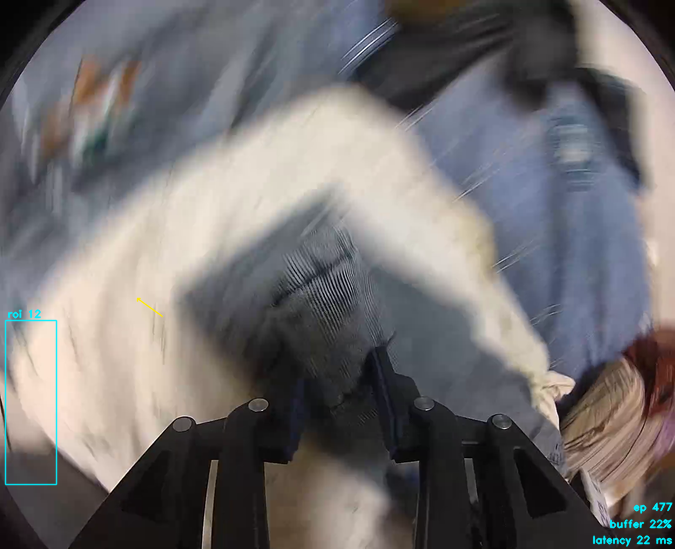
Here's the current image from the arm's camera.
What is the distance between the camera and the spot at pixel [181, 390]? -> Approx. 95 millimetres
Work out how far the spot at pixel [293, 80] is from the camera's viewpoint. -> Approx. 230 millimetres
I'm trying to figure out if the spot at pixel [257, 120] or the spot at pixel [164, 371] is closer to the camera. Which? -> The spot at pixel [164, 371]
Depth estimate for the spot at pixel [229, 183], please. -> Approx. 153 millimetres
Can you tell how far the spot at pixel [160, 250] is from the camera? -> Approx. 109 millimetres
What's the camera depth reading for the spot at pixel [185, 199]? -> Approx. 127 millimetres
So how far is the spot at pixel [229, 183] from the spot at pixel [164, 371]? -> Approx. 122 millimetres
